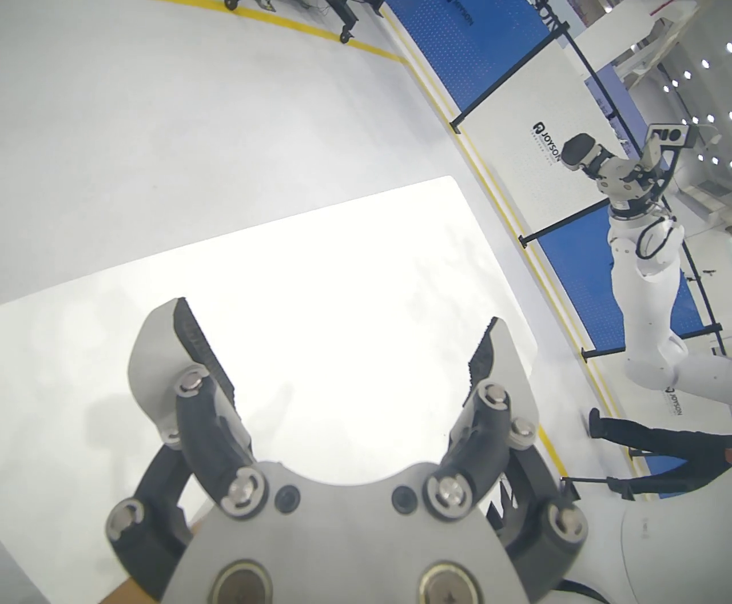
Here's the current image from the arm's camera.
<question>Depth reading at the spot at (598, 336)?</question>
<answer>Its depth is about 2.87m.</answer>
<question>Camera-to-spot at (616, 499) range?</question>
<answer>It's roughly 0.49m from the lens.</answer>
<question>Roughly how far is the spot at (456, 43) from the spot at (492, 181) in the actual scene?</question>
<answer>Somewhere around 1.39m.</answer>
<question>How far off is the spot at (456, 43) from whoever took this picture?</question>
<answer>That's 2.53m.</answer>
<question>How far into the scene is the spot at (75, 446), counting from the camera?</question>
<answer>Close to 0.19m.</answer>
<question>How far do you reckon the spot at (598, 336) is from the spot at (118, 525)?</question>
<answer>They're about 3.97m apart.</answer>
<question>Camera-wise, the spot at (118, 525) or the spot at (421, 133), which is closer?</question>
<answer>It's the spot at (118, 525).</answer>
